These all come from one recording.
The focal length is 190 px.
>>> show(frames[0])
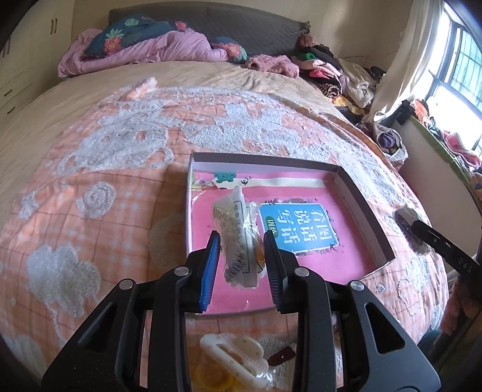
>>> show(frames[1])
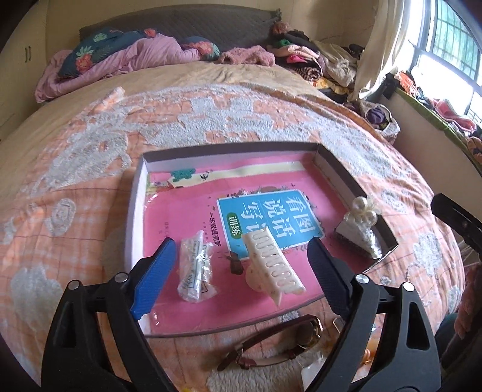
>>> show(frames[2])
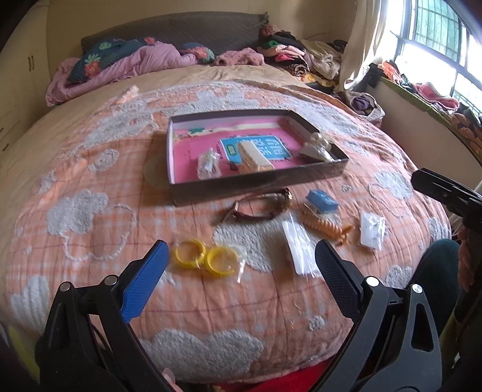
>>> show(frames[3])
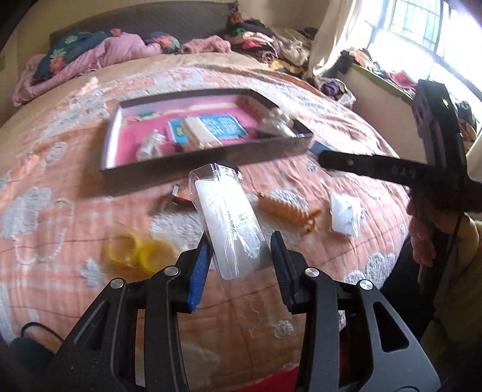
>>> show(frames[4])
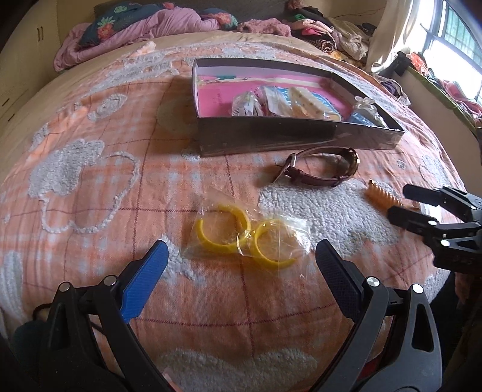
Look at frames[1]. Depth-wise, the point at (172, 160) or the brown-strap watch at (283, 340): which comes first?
The brown-strap watch at (283, 340).
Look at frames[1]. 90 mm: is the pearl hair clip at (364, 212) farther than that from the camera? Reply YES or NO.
YES.
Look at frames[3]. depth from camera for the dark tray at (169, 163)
190 mm.
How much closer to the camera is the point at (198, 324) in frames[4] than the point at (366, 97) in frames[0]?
1126 mm.
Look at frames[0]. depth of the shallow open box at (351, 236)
272 mm.
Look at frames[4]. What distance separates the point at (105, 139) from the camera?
173 mm.
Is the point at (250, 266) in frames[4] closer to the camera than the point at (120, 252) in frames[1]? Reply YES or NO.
YES.
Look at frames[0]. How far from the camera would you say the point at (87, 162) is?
259 mm.
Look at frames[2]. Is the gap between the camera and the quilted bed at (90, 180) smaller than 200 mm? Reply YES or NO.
NO.
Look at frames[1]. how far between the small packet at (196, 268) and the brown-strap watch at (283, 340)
111 mm.
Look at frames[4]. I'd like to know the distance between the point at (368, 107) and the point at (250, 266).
288 mm.
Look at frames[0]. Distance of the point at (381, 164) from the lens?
493 mm.
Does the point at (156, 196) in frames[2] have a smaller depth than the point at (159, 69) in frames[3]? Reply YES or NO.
YES.
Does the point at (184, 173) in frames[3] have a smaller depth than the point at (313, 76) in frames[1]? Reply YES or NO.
YES.
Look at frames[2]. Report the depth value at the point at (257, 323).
157 mm.
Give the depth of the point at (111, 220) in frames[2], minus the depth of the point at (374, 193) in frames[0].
-171 mm.
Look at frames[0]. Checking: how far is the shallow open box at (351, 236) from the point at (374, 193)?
196 mm.
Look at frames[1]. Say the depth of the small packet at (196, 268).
150 mm.
